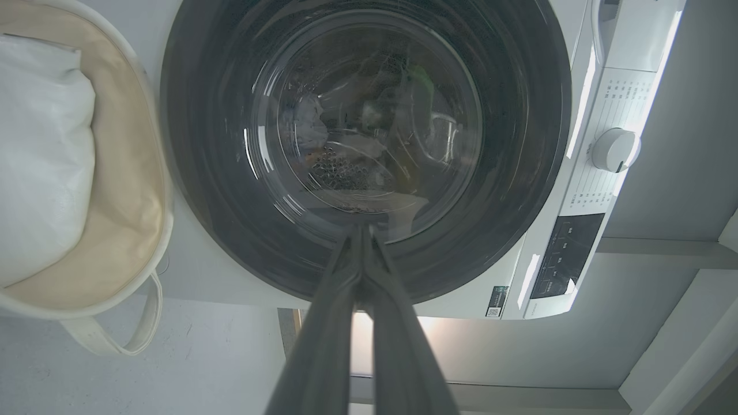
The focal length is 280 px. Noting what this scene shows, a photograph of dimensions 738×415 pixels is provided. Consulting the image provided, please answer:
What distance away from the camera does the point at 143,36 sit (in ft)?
0.890

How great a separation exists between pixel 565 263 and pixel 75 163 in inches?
23.11

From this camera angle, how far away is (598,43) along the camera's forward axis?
0.253 m

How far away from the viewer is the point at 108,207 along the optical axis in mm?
298

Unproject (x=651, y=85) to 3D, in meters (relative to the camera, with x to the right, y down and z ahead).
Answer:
(0.275, -0.111, 0.260)

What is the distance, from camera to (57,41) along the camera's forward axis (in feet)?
0.755

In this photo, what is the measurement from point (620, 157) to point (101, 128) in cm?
55.0

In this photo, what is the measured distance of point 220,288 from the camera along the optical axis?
37.4cm

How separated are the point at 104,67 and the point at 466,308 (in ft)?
1.734

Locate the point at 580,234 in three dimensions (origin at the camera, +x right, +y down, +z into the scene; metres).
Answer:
(0.271, 0.045, 0.353)

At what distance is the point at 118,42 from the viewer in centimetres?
26.2

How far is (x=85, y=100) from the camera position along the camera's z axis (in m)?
0.262

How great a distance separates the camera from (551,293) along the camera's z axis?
405 millimetres

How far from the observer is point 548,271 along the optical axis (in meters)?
0.385

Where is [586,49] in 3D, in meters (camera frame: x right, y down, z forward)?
(0.206, -0.141, 0.257)
